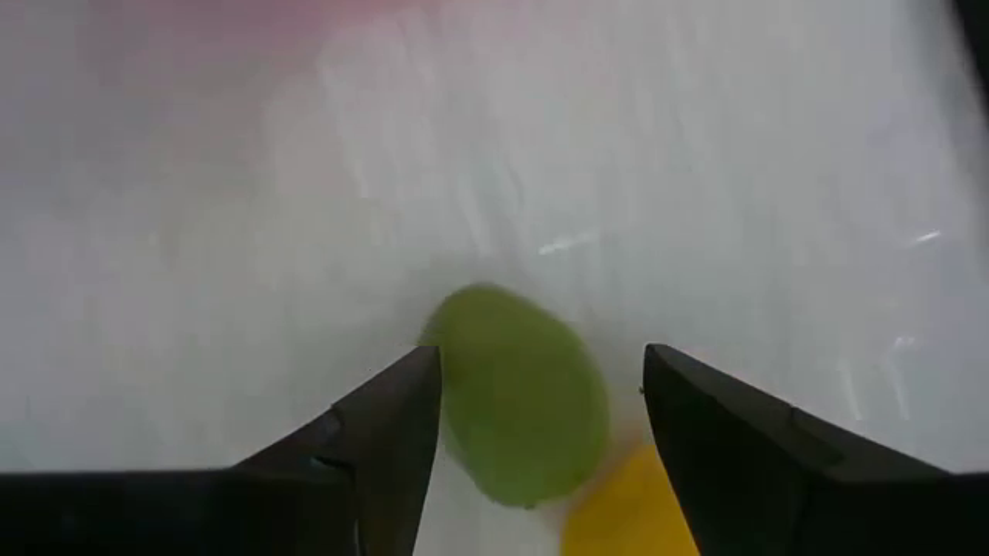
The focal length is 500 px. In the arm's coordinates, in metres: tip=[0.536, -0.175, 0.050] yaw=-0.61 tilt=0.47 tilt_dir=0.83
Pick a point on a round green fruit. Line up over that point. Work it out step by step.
Round green fruit: at (518, 393)
Going straight down, the gripper lands at: (524, 357)
Error right in the image ≈ -0.001 m
Error up in the image ≈ -0.011 m
Image right, in the arm's axes = (cos(yaw), sin(yaw)) = (cos(-0.61), sin(-0.61)) = (0.820, -0.573)
Image up, in the arm's axes = (-sin(yaw), cos(yaw)) = (0.573, 0.820)
Move = error right × image right + error up × image up = -0.001 × (0.820, -0.573) + (-0.011) × (0.573, 0.820) = (-0.007, -0.008) m
Target = tip + move = (0.536, -0.175) + (-0.007, -0.008) = (0.529, -0.183) m
Length of the move = √((-0.007)² + (-0.008)²) = 0.011 m
Lined up already (within 0.02 m)? 0.011 < 0.02, so yes
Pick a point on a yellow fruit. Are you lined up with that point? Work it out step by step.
Yellow fruit: at (632, 518)
Going straight down, the gripper lands at: (524, 357)
Error right in the image ≈ 0.033 m
Error up in the image ≈ -0.048 m
Image right, in the arm's axes = (cos(yaw), sin(yaw)) = (cos(-0.61), sin(-0.61)) = (0.820, -0.573)
Image up, in the arm's axes = (-sin(yaw), cos(yaw)) = (0.573, 0.820)
Move = error right × image right + error up × image up = 0.033 × (0.820, -0.573) + (-0.048) × (0.573, 0.820) = (0.000, -0.058) m
Target = tip + move = (0.536, -0.175) + (0.000, -0.058) = (0.536, -0.233) m
Length of the move = √(0.000² + (-0.058)²) = 0.058 m
Lined up (within 0.02 m)? 0.058 ≥ 0.02, so no
